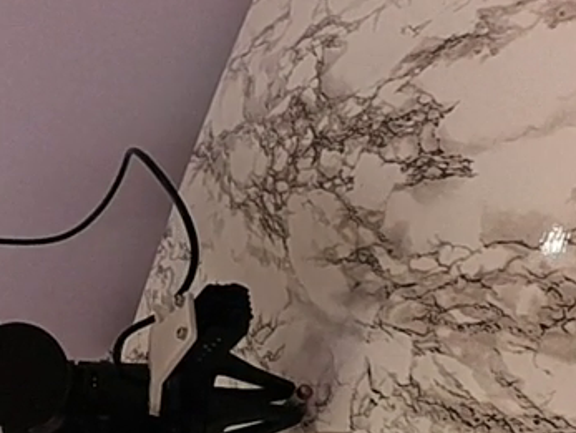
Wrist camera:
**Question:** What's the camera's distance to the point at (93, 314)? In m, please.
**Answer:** It's roughly 0.845 m from the lens.

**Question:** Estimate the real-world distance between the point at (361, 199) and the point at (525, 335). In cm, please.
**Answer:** They're about 18.4 cm apart.

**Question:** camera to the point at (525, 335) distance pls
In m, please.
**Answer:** Maybe 0.257 m.

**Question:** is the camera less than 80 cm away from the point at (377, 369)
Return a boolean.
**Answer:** True

